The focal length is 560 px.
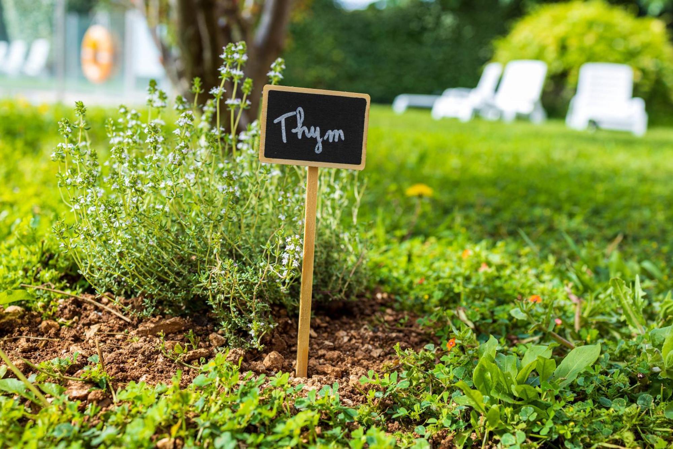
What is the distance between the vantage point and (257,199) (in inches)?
69.9

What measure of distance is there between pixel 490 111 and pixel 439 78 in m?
4.01

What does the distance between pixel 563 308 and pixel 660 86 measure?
13.9 meters

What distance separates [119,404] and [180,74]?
9.44 feet

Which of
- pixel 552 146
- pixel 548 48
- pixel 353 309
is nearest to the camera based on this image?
pixel 353 309

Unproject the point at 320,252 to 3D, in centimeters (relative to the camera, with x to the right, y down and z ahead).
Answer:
(-6, 10, 207)

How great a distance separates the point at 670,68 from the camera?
13312 mm

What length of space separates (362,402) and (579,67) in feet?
44.9

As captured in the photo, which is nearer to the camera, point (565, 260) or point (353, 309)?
point (353, 309)

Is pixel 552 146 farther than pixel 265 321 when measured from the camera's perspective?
Yes

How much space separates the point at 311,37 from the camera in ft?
50.3

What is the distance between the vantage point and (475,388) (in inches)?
62.1

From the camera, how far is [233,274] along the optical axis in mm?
1566

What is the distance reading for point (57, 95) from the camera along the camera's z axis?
8.99 m

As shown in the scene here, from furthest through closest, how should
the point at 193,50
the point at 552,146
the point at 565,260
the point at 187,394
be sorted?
the point at 552,146
the point at 193,50
the point at 565,260
the point at 187,394

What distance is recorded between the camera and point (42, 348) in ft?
5.53

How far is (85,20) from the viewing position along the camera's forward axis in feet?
33.6

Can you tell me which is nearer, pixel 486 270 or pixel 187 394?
pixel 187 394

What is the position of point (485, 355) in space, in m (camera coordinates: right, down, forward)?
(0.40, 0.35, 1.52)

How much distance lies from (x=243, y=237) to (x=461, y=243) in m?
1.39

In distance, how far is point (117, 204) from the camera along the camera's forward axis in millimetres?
1715

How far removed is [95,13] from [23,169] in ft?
35.7

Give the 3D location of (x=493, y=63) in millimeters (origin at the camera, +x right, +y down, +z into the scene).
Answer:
(4151, -4244, 14906)
